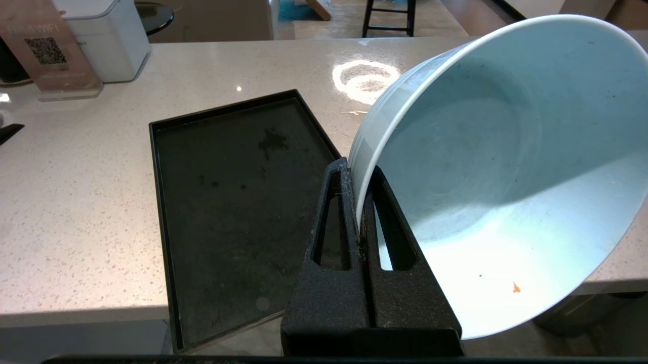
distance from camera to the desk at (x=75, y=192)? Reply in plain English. The camera depth at the desk at (x=75, y=192) is 432 mm.
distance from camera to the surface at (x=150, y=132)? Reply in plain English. The camera depth at the surface at (x=150, y=132) is 485 mm.
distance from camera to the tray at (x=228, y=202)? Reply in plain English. The camera depth at the tray at (x=228, y=202) is 416 mm.
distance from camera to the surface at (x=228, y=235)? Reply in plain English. The camera depth at the surface at (x=228, y=235) is 383 mm.
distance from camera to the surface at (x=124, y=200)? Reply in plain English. The camera depth at the surface at (x=124, y=200) is 425 mm.
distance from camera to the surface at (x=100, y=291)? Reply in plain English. The camera depth at the surface at (x=100, y=291) is 343 mm.
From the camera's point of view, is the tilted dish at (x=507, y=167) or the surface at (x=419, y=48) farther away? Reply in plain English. Ranking the surface at (x=419, y=48) and the tilted dish at (x=507, y=167) by depth, the farther comes out as the surface at (x=419, y=48).
